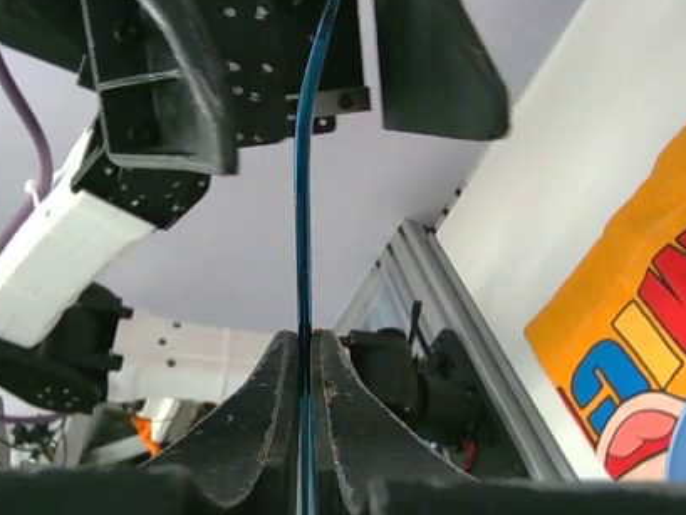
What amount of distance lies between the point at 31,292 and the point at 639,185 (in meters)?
0.466

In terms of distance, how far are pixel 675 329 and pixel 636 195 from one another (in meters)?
0.123

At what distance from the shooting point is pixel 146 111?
20.3 cm

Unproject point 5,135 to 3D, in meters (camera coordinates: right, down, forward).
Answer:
(-0.357, -0.130, 0.681)

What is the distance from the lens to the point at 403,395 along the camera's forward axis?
56.6 cm

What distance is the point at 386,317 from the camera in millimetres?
839

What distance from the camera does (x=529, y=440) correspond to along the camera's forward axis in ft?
1.854

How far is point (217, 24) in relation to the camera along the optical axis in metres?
0.213

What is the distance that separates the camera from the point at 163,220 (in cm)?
36.2

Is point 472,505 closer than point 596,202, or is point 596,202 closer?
point 472,505

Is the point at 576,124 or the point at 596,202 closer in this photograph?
the point at 596,202

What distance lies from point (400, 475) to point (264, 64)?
0.176m

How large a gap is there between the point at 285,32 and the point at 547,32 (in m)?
0.620

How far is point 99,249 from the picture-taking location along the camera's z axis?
0.387 meters

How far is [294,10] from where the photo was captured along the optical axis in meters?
0.223

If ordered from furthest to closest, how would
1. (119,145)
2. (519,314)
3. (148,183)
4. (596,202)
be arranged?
(519,314) > (596,202) > (148,183) > (119,145)

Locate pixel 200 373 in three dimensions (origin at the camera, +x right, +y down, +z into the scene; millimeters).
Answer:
(-116, 94, 530)

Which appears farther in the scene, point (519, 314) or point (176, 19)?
point (519, 314)

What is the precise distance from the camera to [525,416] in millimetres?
581

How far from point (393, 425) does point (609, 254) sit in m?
0.499

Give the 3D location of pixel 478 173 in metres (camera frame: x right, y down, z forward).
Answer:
(0.156, -0.097, 0.761)

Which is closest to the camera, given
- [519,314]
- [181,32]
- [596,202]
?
[181,32]

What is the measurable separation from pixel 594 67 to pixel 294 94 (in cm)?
49.8
